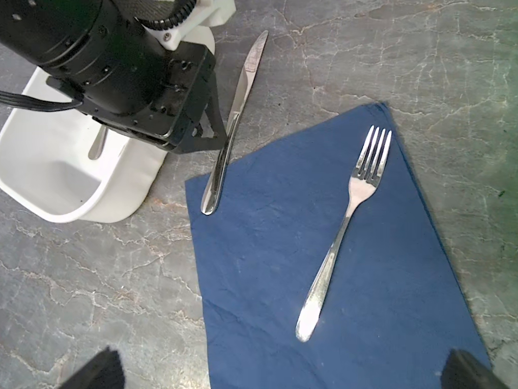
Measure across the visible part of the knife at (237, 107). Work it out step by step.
Physical size: about 18.4 cm
Edges: (205, 214), (259, 35)
Size in the image = sqrt((259 - 205)^2 + (214 - 35)^2) = 187 px
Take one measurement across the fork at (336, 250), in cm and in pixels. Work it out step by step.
Physical size: about 17.1 cm
Edges: (300, 341), (384, 130)
Size in the image = sqrt((384 - 300)^2 + (341 - 130)^2) = 227 px
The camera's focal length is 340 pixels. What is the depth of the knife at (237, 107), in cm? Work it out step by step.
Distance from the camera = focal length * physical size / size in the image = 340 * 18.4 / 187 = 33.5 cm
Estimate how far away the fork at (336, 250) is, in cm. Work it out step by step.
Distance from the camera = focal length * physical size / size in the image = 340 * 17.1 / 227 = 25.6 cm
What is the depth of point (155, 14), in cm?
20.6
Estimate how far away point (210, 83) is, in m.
0.255
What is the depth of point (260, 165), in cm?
31.6
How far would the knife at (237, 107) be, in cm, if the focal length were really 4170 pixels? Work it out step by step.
Distance from the camera = focal length * physical size / size in the image = 4170 * 18.4 / 187 = 410.3 cm
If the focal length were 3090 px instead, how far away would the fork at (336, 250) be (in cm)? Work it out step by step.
Distance from the camera = focal length * physical size / size in the image = 3090 * 17.1 / 227 = 232.8 cm
